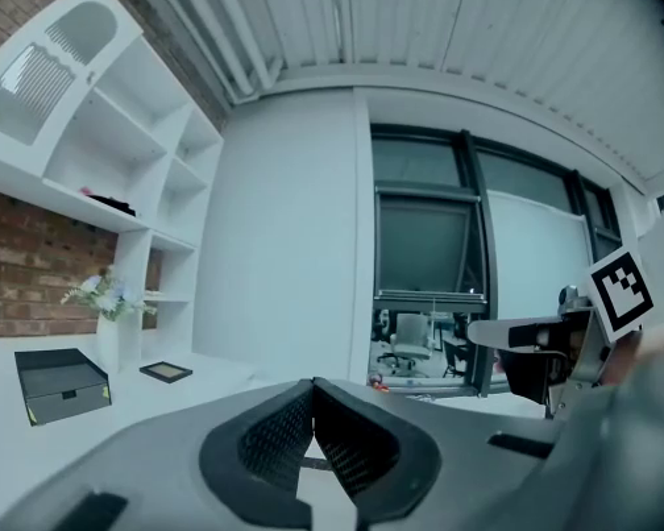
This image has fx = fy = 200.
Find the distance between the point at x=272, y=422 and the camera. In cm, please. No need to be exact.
6 centimeters
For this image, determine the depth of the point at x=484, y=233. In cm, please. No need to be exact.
134 centimeters
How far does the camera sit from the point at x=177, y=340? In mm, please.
711 millimeters
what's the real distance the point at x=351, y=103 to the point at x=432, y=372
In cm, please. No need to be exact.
288 centimeters
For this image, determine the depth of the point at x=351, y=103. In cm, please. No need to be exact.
130 centimeters
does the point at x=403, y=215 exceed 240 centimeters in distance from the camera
No
